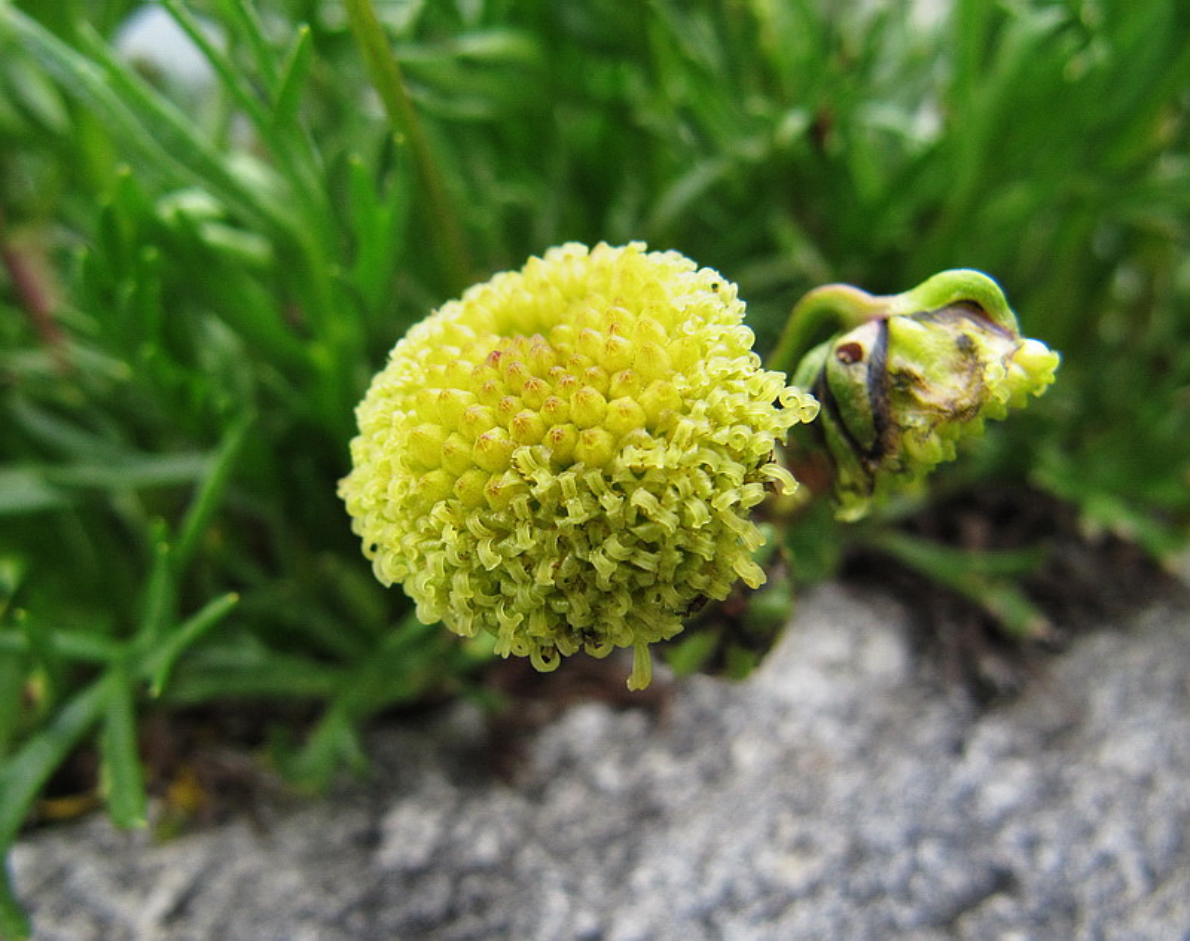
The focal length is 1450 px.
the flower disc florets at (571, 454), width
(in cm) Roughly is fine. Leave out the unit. 1
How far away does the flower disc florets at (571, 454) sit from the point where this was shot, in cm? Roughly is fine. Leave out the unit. 4
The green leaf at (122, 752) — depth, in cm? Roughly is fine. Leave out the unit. 5
